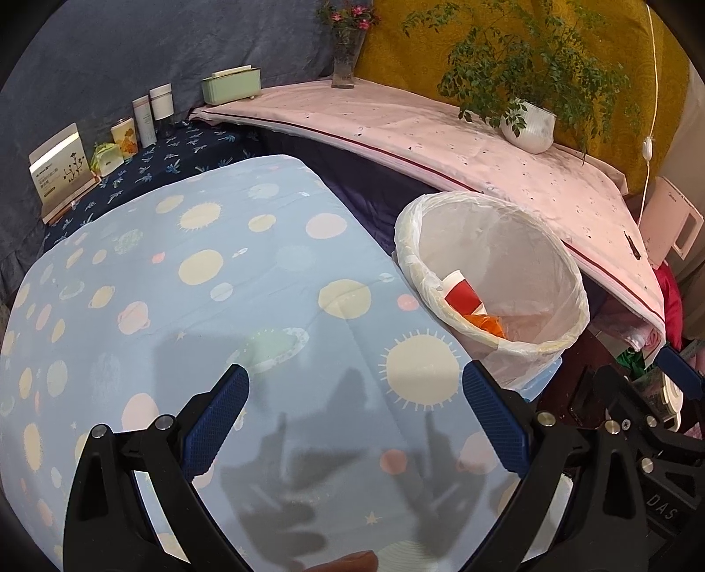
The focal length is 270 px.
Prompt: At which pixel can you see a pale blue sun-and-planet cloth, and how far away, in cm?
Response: <212, 273>, 25.4 centimeters

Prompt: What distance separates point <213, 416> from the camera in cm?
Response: From the viewpoint of this photo, point <213, 416> is 7.7 centimeters away.

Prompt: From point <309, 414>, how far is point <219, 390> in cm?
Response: The straight-line distance between point <309, 414> and point <219, 390> is 10.6 centimeters.

